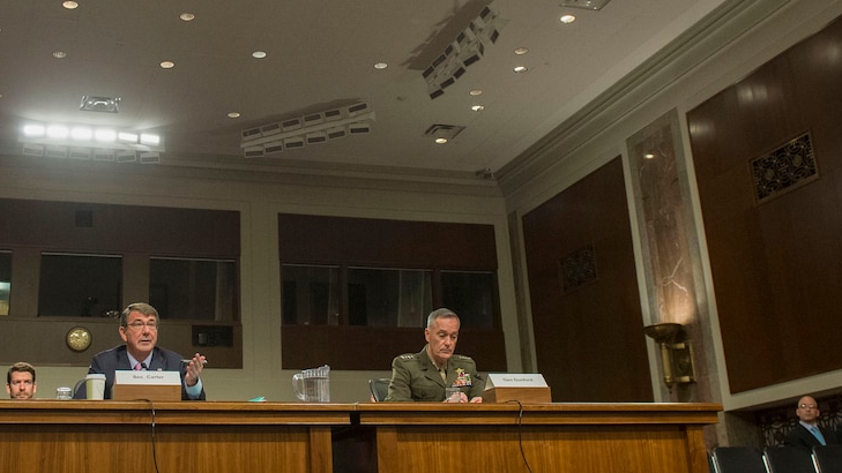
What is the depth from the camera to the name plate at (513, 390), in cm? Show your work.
Opposite edges: (484, 389), (550, 390)
True span across the view ≈ 29.9 cm
Span in pixels = √((550 − 484)² + (390 − 389)²) = 66 px
Focal length ≈ 1030 px
Depth = focal length × true span ÷ span in pixels = 1030 × 29.9 ÷ 66 = 466.6 cm
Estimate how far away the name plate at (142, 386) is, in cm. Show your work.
Opposite edges: (112, 386), (181, 386)
True span across the view ≈ 28.0 cm
Span in pixels = 181 − 112 = 69 px
Depth = focal length × true span ÷ span in pixels = 1030 × 28.0 ÷ 69 = 418.0 cm
